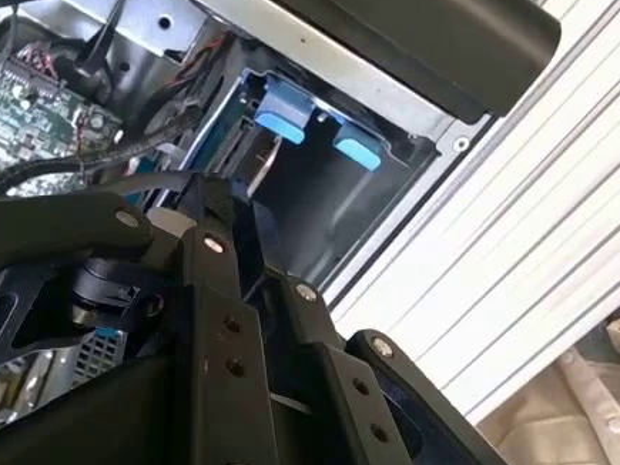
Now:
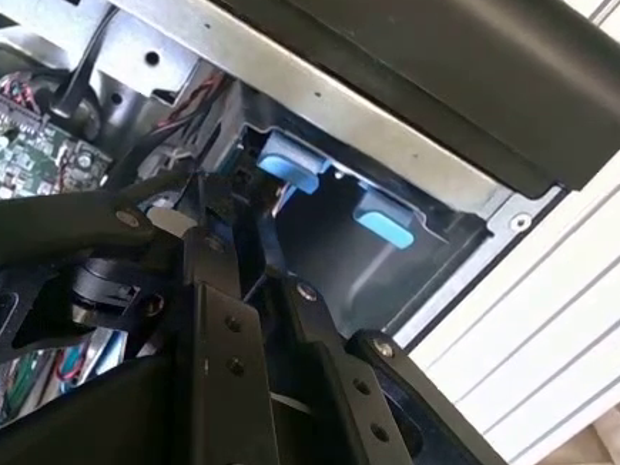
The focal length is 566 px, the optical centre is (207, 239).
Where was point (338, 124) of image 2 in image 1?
[319, 66]
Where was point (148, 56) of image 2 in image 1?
[161, 21]
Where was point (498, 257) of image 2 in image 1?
[445, 172]
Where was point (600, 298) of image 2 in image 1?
[557, 247]
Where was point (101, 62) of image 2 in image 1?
[121, 26]
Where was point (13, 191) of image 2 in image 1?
[32, 151]
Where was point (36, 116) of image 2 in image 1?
[54, 81]
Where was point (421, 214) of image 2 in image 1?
[386, 143]
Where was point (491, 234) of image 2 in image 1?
[439, 154]
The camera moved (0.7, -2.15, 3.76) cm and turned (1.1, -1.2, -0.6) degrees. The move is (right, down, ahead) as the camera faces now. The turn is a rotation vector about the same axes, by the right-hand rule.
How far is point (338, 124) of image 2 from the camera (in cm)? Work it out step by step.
Match in image 1: (319, 66)
Lens distortion: small
With the camera's turn undone = (319, 66) rotated by (-1.1, 1.2, 0.6) degrees = (332, 78)
Parallax in y = 78 - 124 = -46 px
Pixels from centre = 78 - 239 = -161 px
Depth = (focal length * move down - pixels from centre * move ahead) / parallax = (566 * (-2.15) - (-161) * 3.76) / (-46) = (-1216.9 - (-605.36)) / (-46) = -611.54 / (-46) = 13.3 cm
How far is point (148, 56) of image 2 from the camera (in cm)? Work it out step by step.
Match in image 1: (161, 21)
Lens distortion: small
With the camera's turn undone = (161, 21) rotated by (-1.1, 1.2, 0.6) degrees = (175, 33)
Parallax in x = 175 - 148 = 27 px
Pixels from centre = 175 - 207 = -32 px
Depth = (focal length * move right - pixels from centre * move ahead) / parallax = (566 * 0.7 - (-32) * 3.76) / 27 = (396.2 - (-120.32)) / 27 = 516.52 / 27 = 19.1 cm
